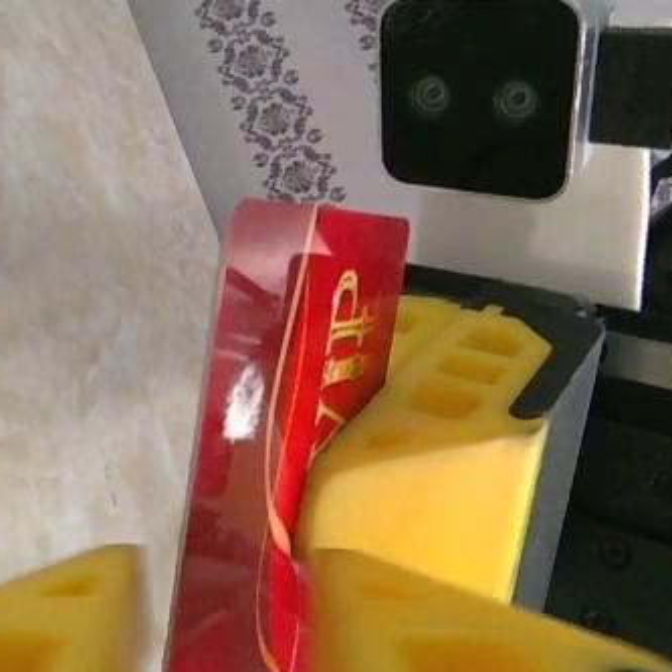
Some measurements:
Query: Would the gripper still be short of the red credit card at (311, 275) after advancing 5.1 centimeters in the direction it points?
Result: no
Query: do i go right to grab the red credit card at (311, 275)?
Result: yes
